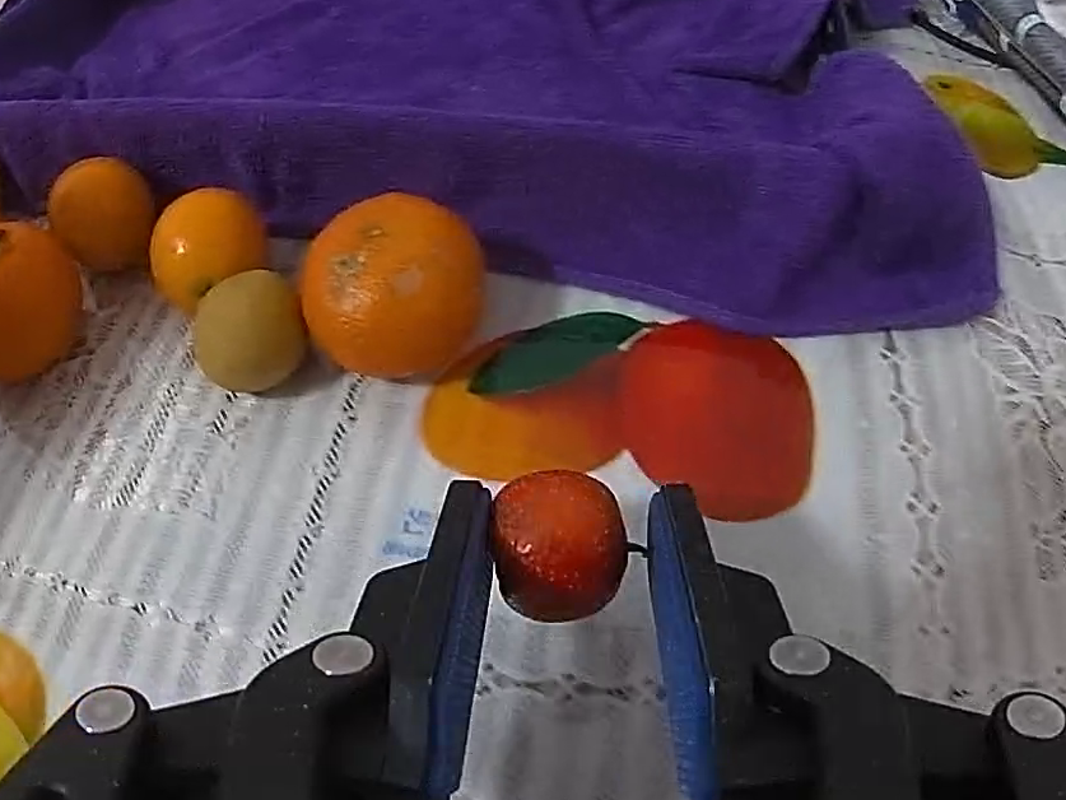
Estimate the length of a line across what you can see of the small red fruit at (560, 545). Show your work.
Physical size ≈ 2.3 cm
Edges: (560, 470), (560, 622)
Size in the image = 622 - 470 = 152 px
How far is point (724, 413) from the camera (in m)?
0.164
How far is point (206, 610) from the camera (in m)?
0.133
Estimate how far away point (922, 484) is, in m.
0.149
